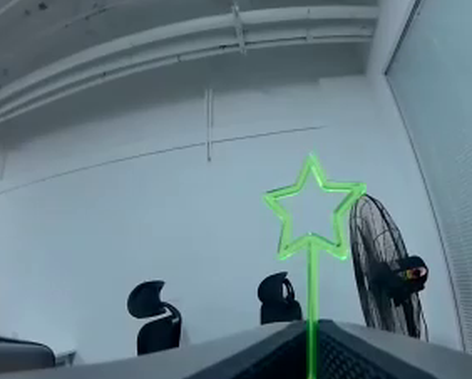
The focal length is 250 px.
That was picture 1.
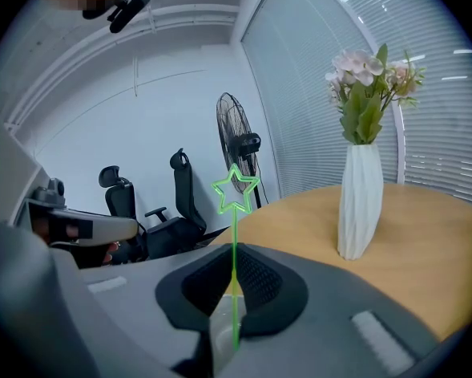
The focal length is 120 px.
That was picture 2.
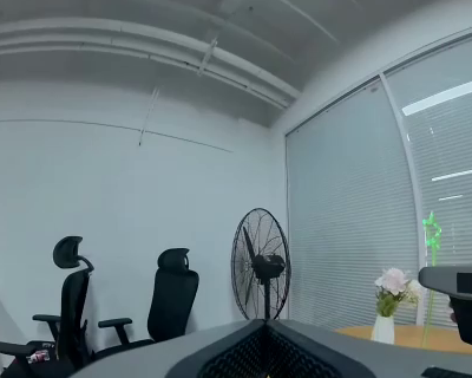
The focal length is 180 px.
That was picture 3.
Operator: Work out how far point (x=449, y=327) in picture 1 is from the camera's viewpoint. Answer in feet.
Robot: 3.2 ft from the camera.
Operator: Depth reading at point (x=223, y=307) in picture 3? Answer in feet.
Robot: Roughly 4.5 ft.
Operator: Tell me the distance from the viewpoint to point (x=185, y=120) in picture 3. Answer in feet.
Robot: 5.9 ft from the camera.
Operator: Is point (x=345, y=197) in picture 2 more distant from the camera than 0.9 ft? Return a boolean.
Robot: false
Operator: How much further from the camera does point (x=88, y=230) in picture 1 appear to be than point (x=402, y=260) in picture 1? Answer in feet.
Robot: That's about 3.5 ft.
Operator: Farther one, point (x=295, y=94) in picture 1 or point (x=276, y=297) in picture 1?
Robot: Looks like point (x=295, y=94) in picture 1.
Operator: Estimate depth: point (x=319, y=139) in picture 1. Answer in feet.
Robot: 5.7 ft, roughly.
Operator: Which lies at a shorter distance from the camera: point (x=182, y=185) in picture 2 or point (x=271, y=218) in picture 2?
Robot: Point (x=271, y=218) in picture 2.
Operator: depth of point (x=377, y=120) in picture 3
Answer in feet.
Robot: 3.3 ft from the camera.
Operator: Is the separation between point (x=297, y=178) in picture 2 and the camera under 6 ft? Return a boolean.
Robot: true
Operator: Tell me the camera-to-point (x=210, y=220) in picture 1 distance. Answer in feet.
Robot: I'd estimate 5.7 ft.
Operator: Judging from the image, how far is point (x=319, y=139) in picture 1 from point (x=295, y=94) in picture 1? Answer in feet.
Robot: 1.5 ft
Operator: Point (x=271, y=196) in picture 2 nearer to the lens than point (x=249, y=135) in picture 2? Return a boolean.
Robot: false
